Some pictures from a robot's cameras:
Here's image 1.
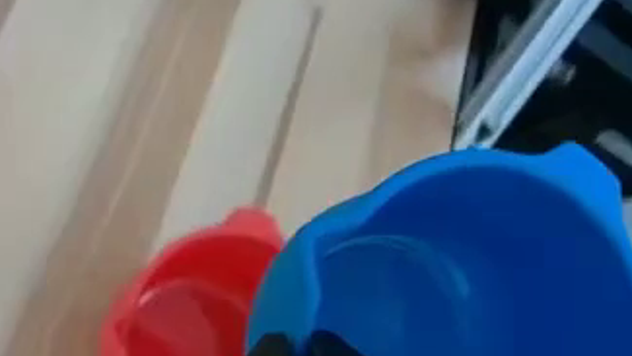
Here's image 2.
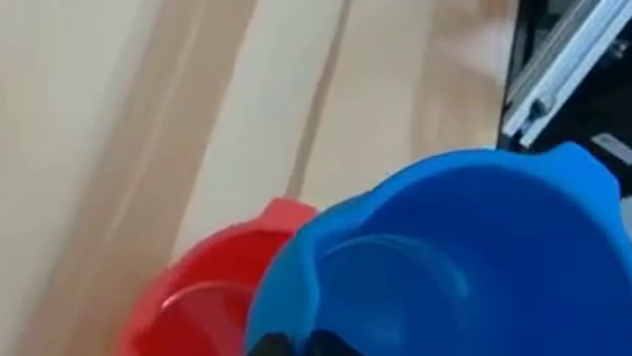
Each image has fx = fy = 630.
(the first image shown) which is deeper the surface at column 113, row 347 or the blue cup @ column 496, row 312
the surface at column 113, row 347
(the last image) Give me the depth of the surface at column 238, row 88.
~10.1 inches
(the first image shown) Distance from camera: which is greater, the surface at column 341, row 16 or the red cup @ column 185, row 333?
the surface at column 341, row 16
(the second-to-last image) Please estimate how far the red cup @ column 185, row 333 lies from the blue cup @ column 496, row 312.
~4.8 inches
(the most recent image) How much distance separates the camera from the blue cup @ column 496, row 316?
~5.9 inches
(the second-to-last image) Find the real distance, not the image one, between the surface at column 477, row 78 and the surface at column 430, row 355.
~10.5 inches
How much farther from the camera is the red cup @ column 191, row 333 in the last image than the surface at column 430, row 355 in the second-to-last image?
1.2 inches
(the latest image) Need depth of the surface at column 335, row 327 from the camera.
~5.6 inches
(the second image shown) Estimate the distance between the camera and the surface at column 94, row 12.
~9.2 inches
